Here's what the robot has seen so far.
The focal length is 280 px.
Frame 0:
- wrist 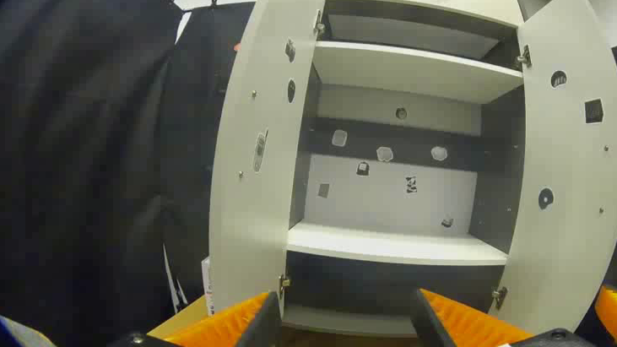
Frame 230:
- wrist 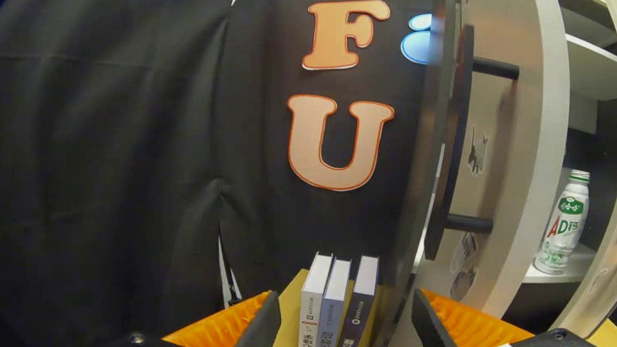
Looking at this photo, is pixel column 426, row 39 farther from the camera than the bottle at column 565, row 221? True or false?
True
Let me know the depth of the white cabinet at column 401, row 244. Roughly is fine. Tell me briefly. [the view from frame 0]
The camera sees the white cabinet at column 401, row 244 at a depth of 54 cm.
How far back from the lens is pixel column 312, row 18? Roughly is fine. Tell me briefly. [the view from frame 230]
Pixel column 312, row 18 is at a depth of 80 cm.
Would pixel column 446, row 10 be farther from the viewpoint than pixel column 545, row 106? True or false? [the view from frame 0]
True
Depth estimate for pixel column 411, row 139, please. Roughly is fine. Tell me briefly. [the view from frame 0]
Pixel column 411, row 139 has a depth from the camera of 72 cm.
